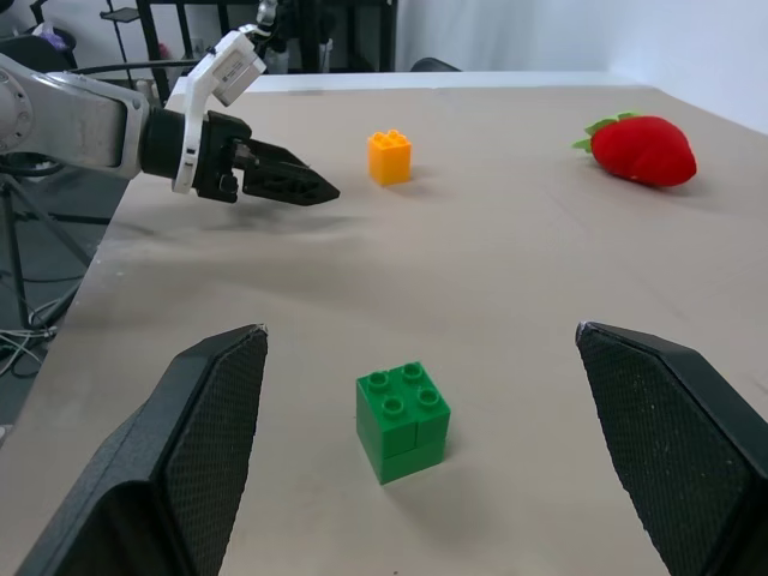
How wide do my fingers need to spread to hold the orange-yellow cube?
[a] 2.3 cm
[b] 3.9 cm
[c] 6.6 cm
[b] 3.9 cm

